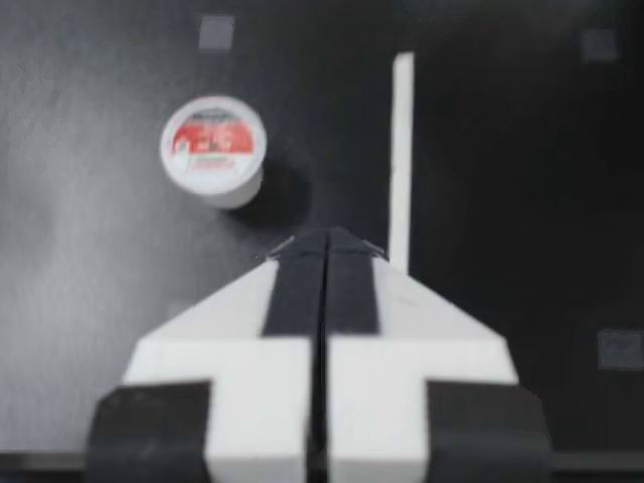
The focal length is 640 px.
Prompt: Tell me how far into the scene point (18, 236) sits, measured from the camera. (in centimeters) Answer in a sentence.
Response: From the look of it, point (18, 236) is 33.7 cm from the camera.

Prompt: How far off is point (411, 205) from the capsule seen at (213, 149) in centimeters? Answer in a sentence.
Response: Going straight from the capsule seen at (213, 149) to point (411, 205) covers 10.6 cm.

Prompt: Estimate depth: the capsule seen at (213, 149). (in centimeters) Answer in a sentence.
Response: Relative to the camera, the capsule seen at (213, 149) sits at a depth of 30.6 cm.

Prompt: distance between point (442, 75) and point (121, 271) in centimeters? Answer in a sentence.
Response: Point (442, 75) and point (121, 271) are 20.3 cm apart.

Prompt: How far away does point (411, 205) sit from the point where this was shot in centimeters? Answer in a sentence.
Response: From where the picture was taken, point (411, 205) is about 33.6 cm away.

